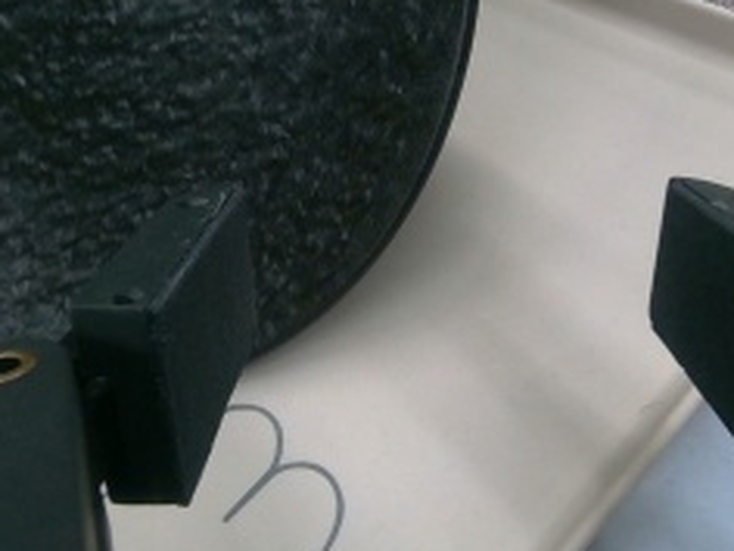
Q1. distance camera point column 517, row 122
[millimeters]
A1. 191 millimetres

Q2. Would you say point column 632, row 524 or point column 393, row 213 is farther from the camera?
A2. Point column 393, row 213

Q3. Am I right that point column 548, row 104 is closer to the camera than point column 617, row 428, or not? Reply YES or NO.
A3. NO

